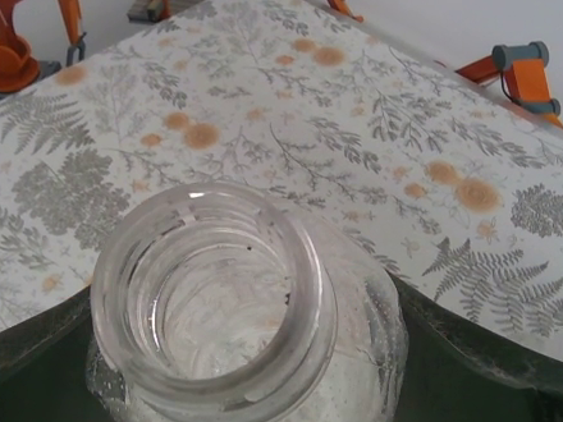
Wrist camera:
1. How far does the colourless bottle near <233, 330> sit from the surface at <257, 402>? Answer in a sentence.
The Euclidean distance from the surface at <257, 402> to the colourless bottle near <233, 330> measures 2.2 cm.
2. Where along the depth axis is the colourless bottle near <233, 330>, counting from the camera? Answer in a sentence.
The estimated depth of the colourless bottle near <233, 330> from the camera is 10.4 cm.
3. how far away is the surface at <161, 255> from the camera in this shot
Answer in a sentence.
The estimated depth of the surface at <161, 255> from the camera is 10.5 cm.
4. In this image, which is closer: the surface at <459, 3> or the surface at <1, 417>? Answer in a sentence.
When the surface at <459, 3> and the surface at <1, 417> are compared by distance to the camera, the closer is the surface at <1, 417>.
